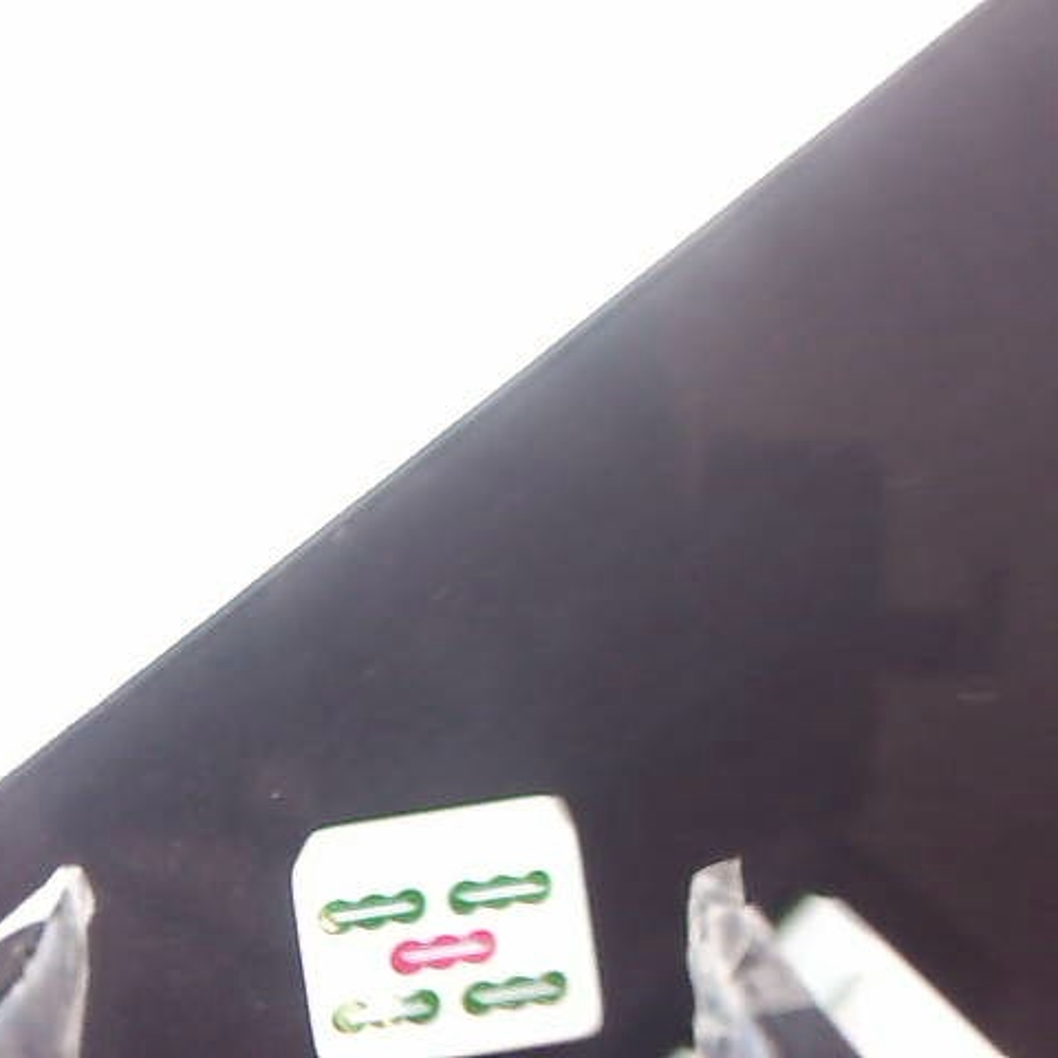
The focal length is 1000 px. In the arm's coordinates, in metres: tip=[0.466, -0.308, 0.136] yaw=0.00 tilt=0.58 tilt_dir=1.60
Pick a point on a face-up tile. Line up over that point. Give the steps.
Face-up tile: at (448, 955)
Where the gripper would land: (435, 775)
Error right in the image ≈ 0.004 m
Error up in the image ≈ -0.025 m
Image right, in the arm's axes = (cos(yaw), sin(yaw)) = (cos(0.00), sin(0.00)) = (1.000, 0.000)
Image up, in the arm's axes = (-sin(yaw), cos(yaw)) = (0.000, 1.000)
Move = error right × image right + error up × image up = 0.004 × (1.000, 0.000) + (-0.025) × (0.000, 1.000) = (0.004, -0.025) m
Target = tip + move = (0.466, -0.308) + (0.004, -0.025) = (0.470, -0.333) m
Distance to move = √(0.004² + (-0.025)²) = 0.025 m
Lined up already (within 0.02 m)? 0.025 ≥ 0.02, so no
